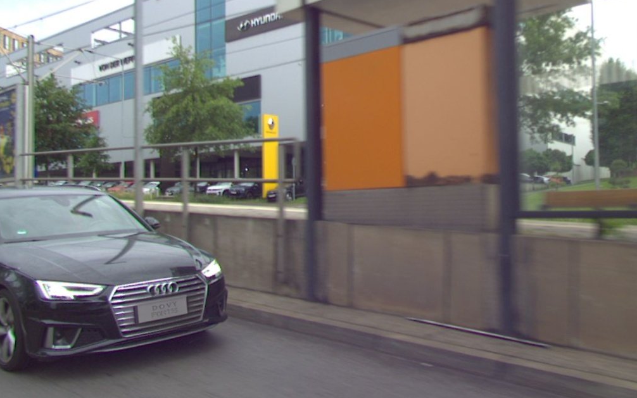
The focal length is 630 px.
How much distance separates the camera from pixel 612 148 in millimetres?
4524

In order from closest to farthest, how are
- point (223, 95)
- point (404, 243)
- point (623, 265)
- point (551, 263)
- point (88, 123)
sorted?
point (623, 265) → point (551, 263) → point (404, 243) → point (223, 95) → point (88, 123)

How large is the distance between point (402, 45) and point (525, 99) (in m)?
1.49

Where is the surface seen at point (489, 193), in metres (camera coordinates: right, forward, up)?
(1.46, 5.27, 0.04)

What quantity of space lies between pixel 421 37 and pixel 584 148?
6.23 ft

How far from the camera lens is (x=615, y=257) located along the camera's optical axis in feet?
14.7

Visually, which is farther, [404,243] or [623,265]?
[404,243]

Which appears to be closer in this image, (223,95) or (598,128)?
(598,128)

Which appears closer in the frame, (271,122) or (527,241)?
(527,241)

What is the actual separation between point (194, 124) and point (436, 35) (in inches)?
1568

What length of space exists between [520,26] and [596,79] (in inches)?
31.5

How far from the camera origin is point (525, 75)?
5.06 m

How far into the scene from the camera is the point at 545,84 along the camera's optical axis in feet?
16.0

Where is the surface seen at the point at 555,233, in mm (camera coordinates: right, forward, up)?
(2141, 5543, -307)

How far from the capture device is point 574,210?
469 centimetres

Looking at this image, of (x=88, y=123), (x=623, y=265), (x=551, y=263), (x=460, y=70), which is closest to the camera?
(x=623, y=265)

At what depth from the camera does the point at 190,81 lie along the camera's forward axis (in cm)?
4481

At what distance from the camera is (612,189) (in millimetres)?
4614

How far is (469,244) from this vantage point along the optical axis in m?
5.42

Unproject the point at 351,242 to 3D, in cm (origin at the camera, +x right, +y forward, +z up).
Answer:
(34, 644, -42)

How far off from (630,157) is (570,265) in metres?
0.91

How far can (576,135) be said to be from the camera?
4.72 m

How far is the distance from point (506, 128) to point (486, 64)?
1.94ft
